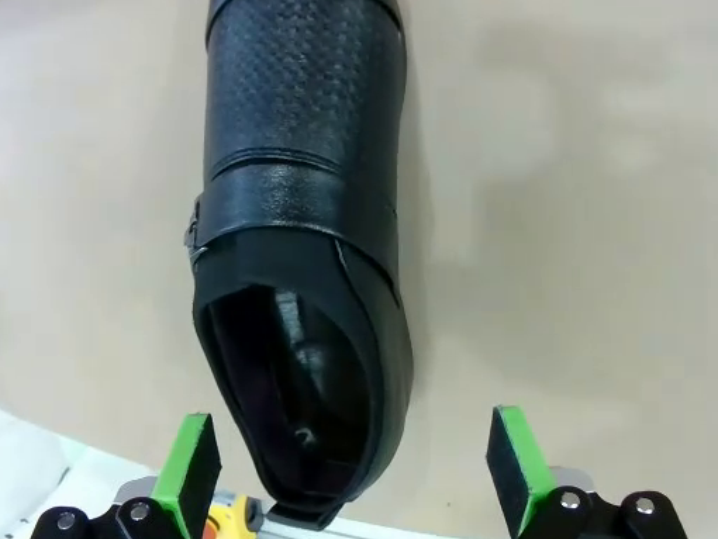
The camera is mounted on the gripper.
the surface at (x=107, y=35) camera distance - 243 millimetres.
far object the surface at (x=337, y=71) vs the surface at (x=606, y=346) - The surface at (x=606, y=346).
depth of the surface at (x=292, y=2) - 166 millimetres.
closest between the surface at (x=309, y=97) and the surface at (x=606, y=335) - The surface at (x=309, y=97).
the surface at (x=225, y=266) depth - 156 millimetres.
3D distance between the surface at (x=337, y=71) and the surface at (x=309, y=97) - 15 millimetres.
